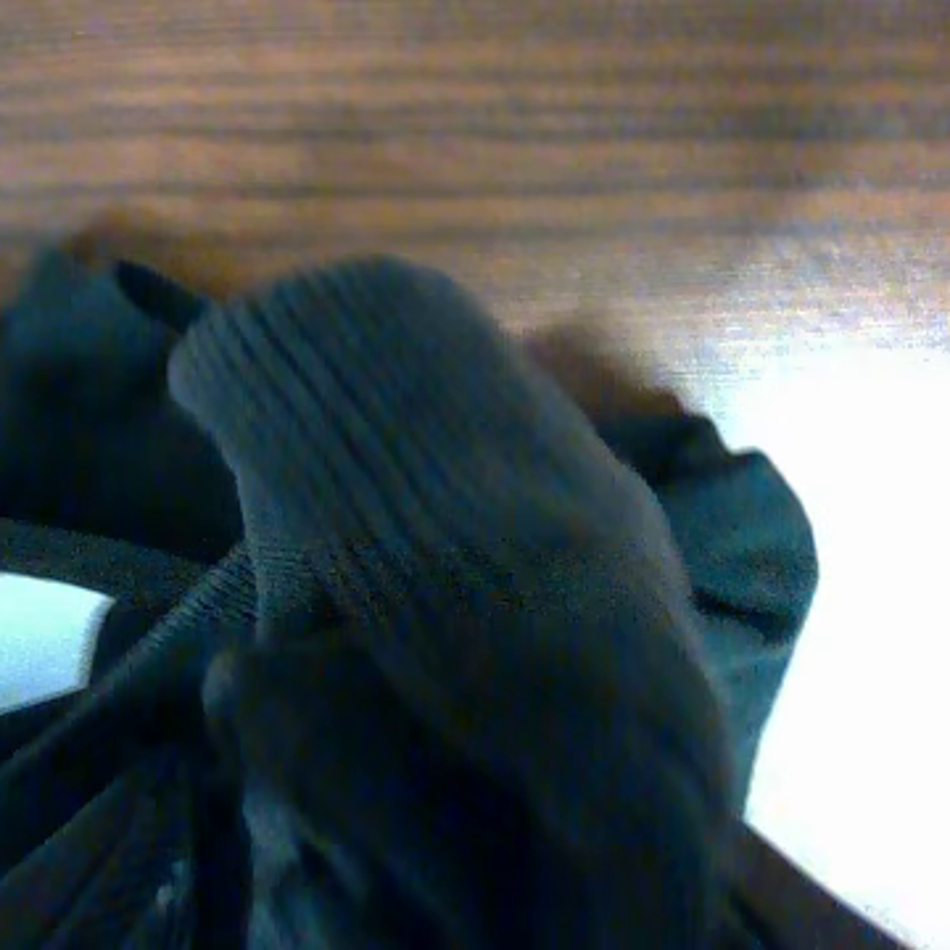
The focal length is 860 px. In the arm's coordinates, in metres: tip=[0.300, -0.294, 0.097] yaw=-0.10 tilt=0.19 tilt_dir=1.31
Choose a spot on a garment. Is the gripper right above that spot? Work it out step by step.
Garment: pixel (383, 703)
Going straight down, the gripper lands at: (404, 780)
Offset right in the image: about -0.002 m
Offset up in the image: about 0.016 m
Image right, in the arm's axes = (cos(yaw), sin(yaw)) = (cos(-0.10), sin(-0.10)) = (0.995, -0.100)
Image up, in the arm's axes = (-sin(yaw), cos(yaw)) = (0.100, 0.995)
Move = offset right * image right + offset up * image up = -0.002 * (0.995, -0.100) + 0.016 * (0.100, 0.995) = (0.000, 0.016) m
Target = tip + move = (0.300, -0.294) + (0.000, 0.016) = (0.300, -0.278) m
Distance to move = sqrt(0.000^2 + 0.016^2) = 0.016 m
Lined up (within 0.02 m)? 0.016 < 0.02, so yes
